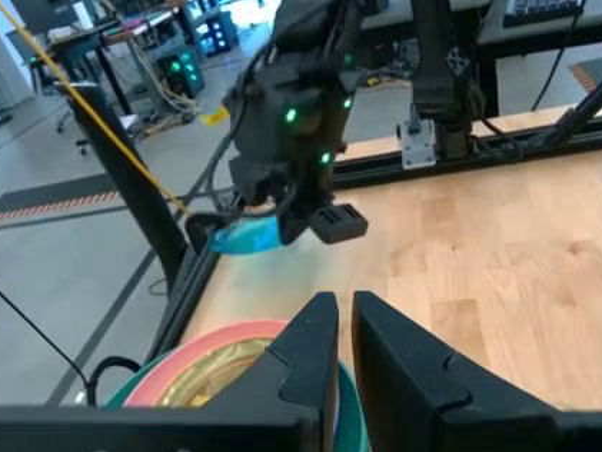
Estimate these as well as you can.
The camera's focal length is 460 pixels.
Operator: In three-dimensional space, how far apart are point (188, 6) and point (545, 212)?
a: 3.74 m
b: 6.07 m
Robot: b
Operator: How far into the scene is point (116, 43), counting from the camera?
a: 2.24 m
b: 4.81 m
c: 1.05 m
Robot: b
Operator: When you look at this photo, can you tell me which of the two, point (150, 385) or point (17, 77), is positioned farther away from the camera that took it?
a: point (150, 385)
b: point (17, 77)
Robot: b
Operator: How far is point (188, 6) from where the picture was taken?
a: 8.58 m
b: 5.77 m
c: 12.75 m
Robot: b
Operator: Can you tell how far point (318, 335) is from the camera?
a: 0.04 m
b: 0.08 m
Robot: b
